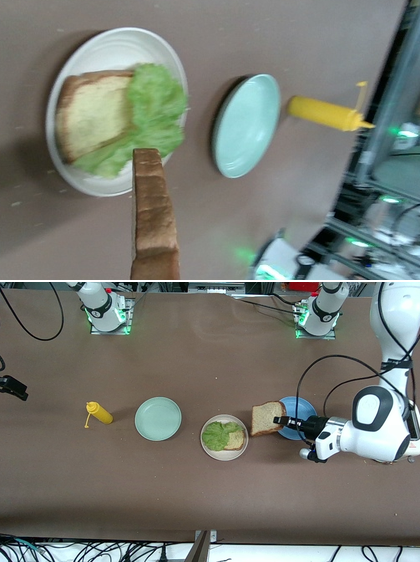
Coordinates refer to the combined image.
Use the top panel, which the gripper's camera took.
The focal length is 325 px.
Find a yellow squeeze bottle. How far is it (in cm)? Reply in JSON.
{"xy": [325, 112], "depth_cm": 72.7}
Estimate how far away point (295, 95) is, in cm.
78.2
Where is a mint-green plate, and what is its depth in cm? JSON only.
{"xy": [246, 124], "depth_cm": 64.2}
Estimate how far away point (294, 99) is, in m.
0.769
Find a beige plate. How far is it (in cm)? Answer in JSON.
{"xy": [100, 44], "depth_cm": 33.4}
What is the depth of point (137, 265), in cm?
13.3
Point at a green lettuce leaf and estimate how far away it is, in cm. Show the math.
Location: (154, 108)
Opposite edges: (110, 177), (175, 78)
Apparent size = √((175 − 110)² + (177 − 78)²) = 118 px
Physical size ≈ 15.4 cm
Depth = focal length × physical size ÷ apparent size = 325 × 15.4 ÷ 118 = 42.4 cm
